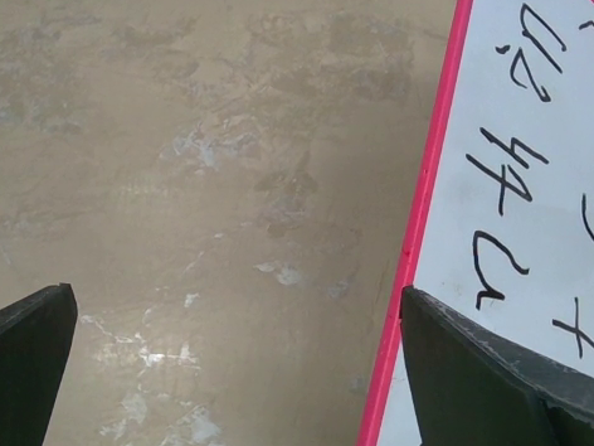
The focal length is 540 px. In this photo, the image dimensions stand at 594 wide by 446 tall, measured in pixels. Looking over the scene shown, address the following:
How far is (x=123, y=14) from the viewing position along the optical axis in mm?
452

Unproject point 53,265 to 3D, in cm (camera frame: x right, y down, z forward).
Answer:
(-18.0, 3.1, 38.8)

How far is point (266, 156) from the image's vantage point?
425 millimetres

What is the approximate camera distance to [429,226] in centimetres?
23.4

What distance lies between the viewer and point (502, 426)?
0.286 ft

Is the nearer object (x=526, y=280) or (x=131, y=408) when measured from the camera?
(x=526, y=280)

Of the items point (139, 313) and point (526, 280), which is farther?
point (139, 313)

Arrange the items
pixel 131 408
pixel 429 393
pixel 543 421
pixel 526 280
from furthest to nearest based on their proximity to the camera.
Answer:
pixel 131 408 → pixel 526 280 → pixel 429 393 → pixel 543 421

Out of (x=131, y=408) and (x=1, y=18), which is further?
(x=1, y=18)

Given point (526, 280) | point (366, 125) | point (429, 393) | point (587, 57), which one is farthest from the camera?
point (366, 125)

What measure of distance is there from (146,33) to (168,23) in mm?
20

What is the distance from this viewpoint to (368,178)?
42.7 cm

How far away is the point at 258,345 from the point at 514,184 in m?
0.20

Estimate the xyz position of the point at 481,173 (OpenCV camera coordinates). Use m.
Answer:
(0.086, -0.023, 0.259)

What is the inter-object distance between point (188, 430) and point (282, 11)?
0.34 metres

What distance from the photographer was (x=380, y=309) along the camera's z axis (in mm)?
399

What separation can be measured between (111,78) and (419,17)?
27.0 centimetres

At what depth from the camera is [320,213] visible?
0.42 metres

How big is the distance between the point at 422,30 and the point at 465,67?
0.23 m

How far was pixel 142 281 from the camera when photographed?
39.0cm

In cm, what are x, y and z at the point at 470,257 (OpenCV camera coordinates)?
(7.7, 1.5, 24.9)

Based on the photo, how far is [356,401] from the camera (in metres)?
0.38

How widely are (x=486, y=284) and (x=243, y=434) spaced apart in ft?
0.67
